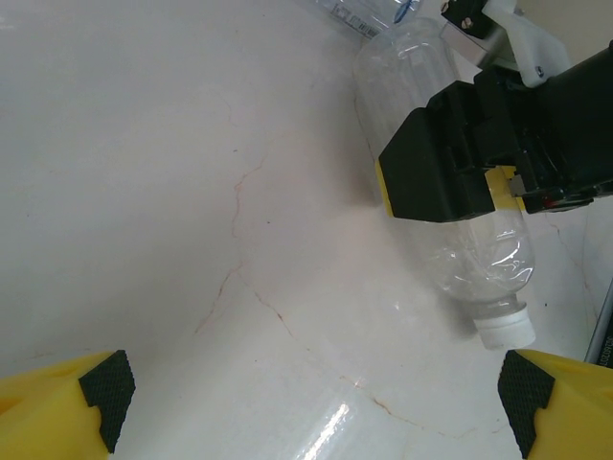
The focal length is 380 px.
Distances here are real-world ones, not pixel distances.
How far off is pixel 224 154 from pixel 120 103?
6.1cm

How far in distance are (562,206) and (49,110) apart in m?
0.26

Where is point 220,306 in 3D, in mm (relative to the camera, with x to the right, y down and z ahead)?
(-44, 39, 190)

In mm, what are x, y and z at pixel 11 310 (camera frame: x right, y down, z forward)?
(-122, 33, 154)

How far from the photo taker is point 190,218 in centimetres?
19.8

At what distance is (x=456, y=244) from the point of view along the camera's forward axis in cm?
22.1

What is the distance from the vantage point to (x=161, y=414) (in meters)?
0.16

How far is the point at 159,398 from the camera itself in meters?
0.17

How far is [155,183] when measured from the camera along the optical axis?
19.6cm

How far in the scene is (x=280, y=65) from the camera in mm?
259

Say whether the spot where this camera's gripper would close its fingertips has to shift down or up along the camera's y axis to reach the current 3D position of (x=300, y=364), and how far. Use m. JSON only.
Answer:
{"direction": "down", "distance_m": 0.036}

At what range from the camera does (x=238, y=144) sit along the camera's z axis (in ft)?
0.74

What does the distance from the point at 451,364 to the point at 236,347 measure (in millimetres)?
139

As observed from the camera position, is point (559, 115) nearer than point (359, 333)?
Yes

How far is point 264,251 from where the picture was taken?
210 mm

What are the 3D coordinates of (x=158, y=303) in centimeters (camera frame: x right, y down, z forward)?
(-7.1, 3.5, 17.9)

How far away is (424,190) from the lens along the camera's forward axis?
0.18 meters

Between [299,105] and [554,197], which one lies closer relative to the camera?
[554,197]

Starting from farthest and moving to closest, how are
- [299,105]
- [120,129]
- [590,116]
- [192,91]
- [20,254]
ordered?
[299,105] > [192,91] > [120,129] > [20,254] > [590,116]

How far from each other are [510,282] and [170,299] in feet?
0.61

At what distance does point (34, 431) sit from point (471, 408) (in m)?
0.24

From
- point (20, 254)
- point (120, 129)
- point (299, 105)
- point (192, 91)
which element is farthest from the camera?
point (299, 105)

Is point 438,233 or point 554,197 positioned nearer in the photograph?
point 554,197

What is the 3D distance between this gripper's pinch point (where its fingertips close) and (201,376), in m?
0.10

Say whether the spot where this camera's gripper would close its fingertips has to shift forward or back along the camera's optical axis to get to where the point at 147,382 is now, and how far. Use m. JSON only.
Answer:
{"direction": "forward", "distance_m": 0.072}

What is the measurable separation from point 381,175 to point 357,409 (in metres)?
0.13

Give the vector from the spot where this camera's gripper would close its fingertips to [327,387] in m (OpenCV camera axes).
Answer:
(0.009, 0.049, 0.106)
